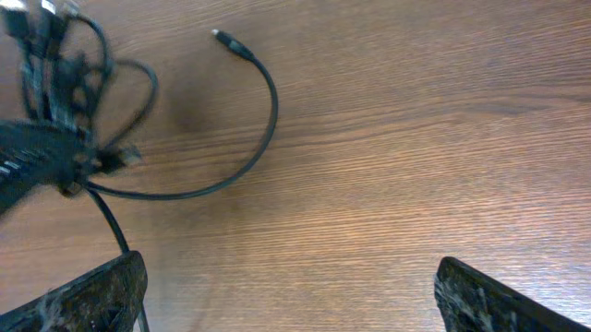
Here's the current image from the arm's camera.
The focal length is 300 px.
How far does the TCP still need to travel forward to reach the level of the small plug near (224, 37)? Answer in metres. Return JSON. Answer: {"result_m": 0.294}
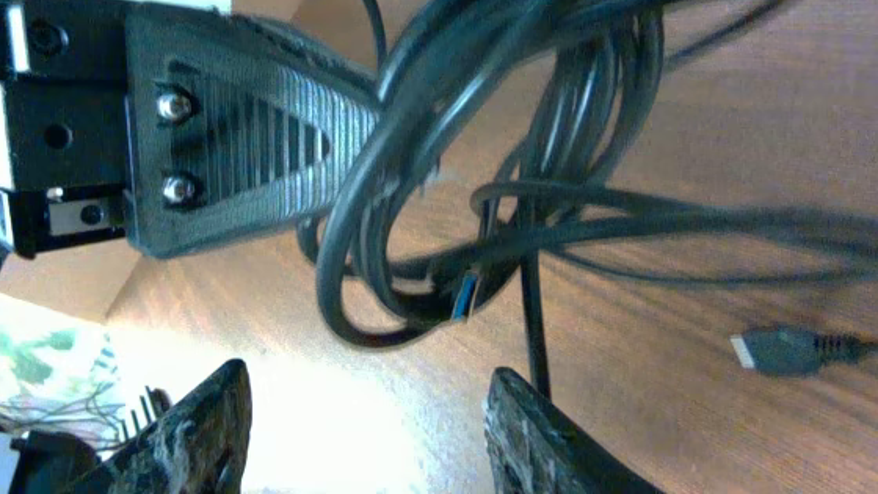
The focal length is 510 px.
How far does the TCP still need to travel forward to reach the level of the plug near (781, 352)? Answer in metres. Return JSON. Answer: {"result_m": 0.112}
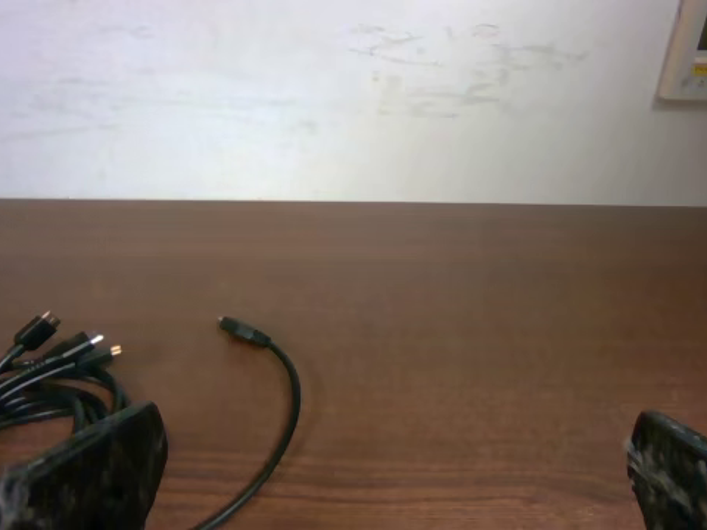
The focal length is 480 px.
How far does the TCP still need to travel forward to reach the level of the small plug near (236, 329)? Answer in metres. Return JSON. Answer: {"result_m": 0.243}
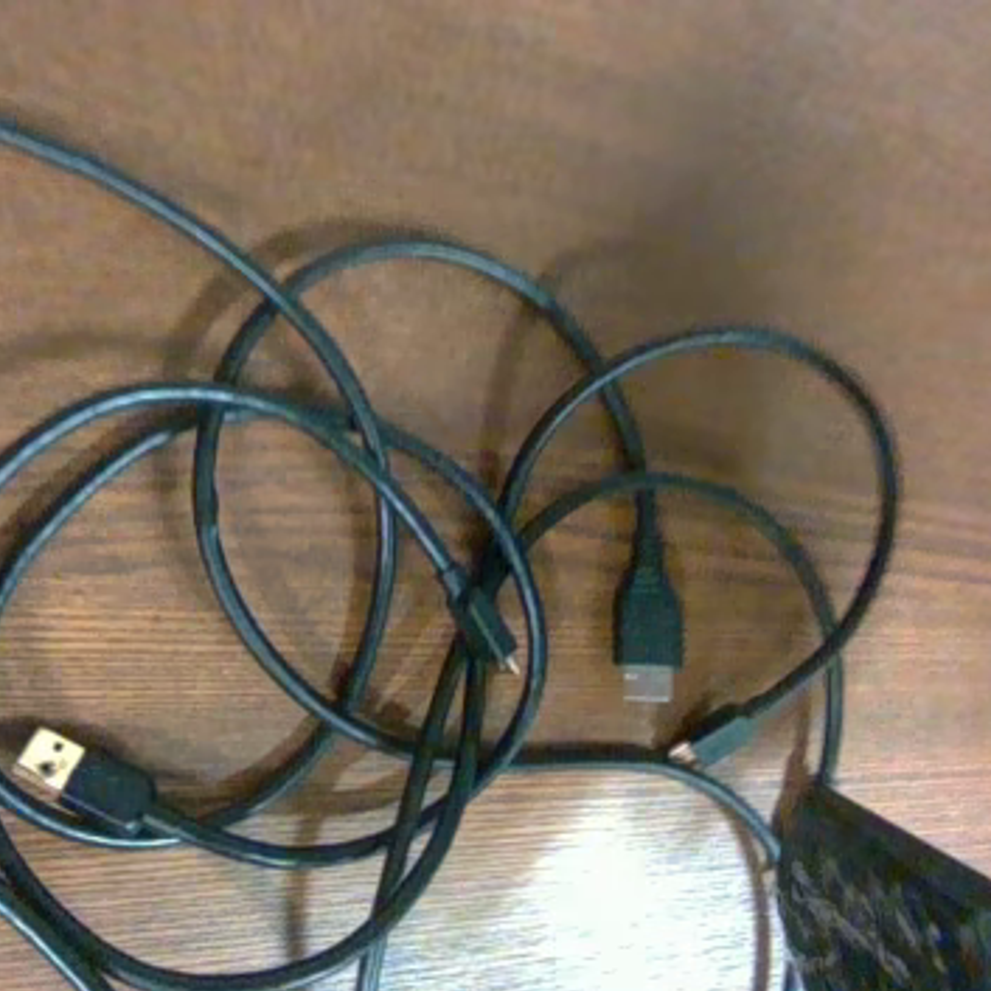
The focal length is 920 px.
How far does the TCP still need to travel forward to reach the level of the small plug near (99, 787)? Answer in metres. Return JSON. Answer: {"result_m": 0.094}
